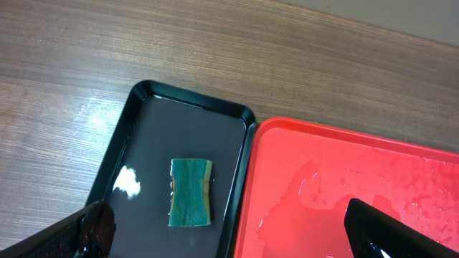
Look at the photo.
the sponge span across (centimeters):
5
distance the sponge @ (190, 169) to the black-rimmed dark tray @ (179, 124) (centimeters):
8
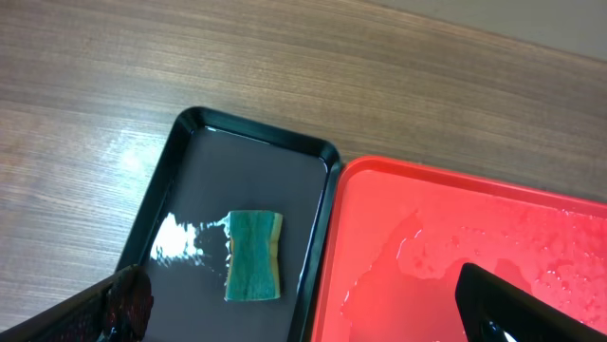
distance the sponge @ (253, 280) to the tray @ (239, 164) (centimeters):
13
